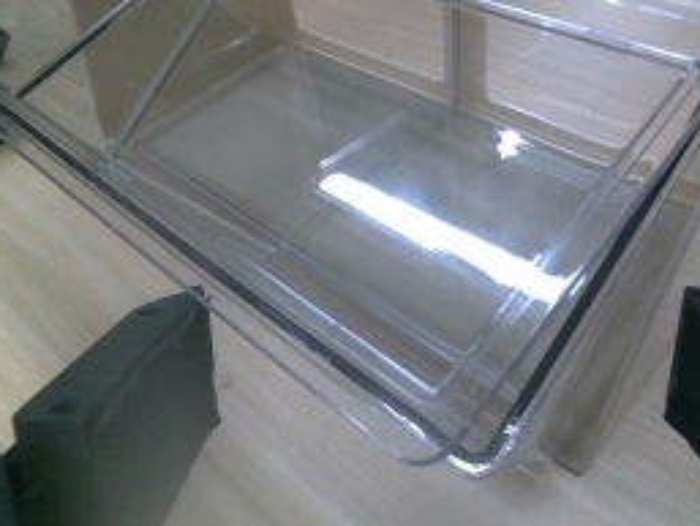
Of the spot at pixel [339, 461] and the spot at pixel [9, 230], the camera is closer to the spot at pixel [339, 461].
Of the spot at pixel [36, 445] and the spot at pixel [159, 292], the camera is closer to the spot at pixel [36, 445].
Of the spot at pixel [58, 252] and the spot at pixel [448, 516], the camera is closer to the spot at pixel [448, 516].
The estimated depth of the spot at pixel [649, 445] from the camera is 169 mm.
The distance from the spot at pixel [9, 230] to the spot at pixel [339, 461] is 200 mm.
